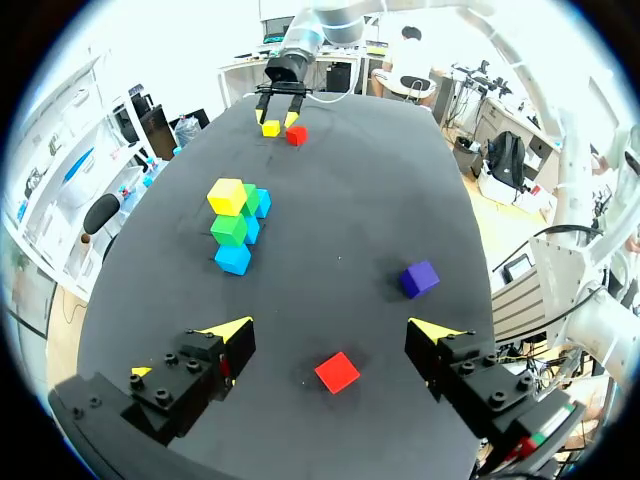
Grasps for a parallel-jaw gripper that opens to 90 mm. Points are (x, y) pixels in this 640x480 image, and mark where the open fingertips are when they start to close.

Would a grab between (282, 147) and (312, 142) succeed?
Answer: No

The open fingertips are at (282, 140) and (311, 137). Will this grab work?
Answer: Yes

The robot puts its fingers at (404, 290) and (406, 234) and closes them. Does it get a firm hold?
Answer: No

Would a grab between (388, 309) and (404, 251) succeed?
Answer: No

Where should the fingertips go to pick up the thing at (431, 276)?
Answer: [[414, 315], [421, 255]]

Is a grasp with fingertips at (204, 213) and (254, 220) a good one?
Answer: Yes

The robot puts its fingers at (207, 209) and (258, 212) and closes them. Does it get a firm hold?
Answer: Yes

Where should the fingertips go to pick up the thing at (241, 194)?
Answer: [[201, 214], [264, 188]]

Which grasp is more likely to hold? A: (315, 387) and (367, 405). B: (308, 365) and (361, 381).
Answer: B

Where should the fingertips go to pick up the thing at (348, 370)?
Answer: [[314, 386], [357, 357]]

